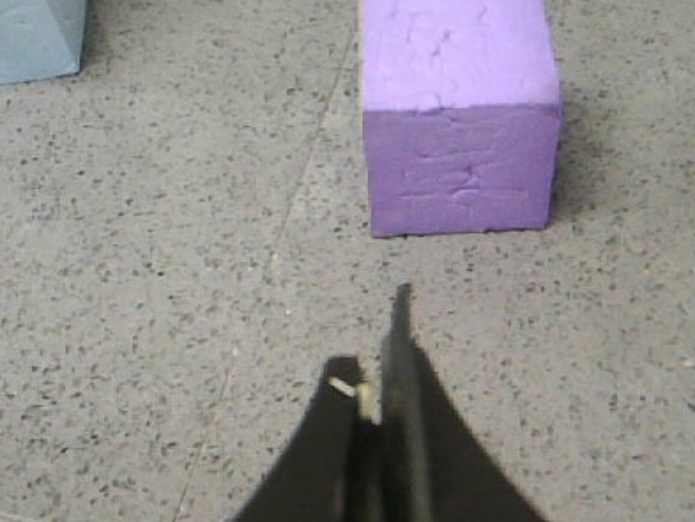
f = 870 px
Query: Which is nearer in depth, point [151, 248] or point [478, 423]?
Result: Point [478, 423].
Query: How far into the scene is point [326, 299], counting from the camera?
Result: 28.0 cm.
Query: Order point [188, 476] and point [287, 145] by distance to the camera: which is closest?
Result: Point [188, 476].
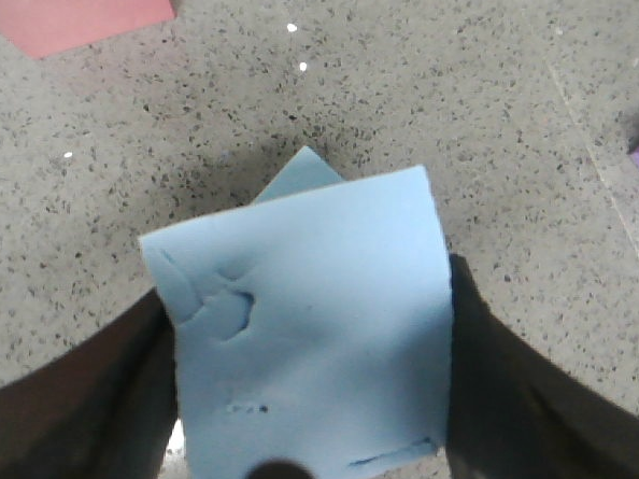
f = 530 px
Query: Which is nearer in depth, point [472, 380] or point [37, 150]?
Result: Point [472, 380].
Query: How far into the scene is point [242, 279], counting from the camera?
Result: 10.2 cm.
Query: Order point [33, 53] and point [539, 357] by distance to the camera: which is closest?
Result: Point [539, 357].
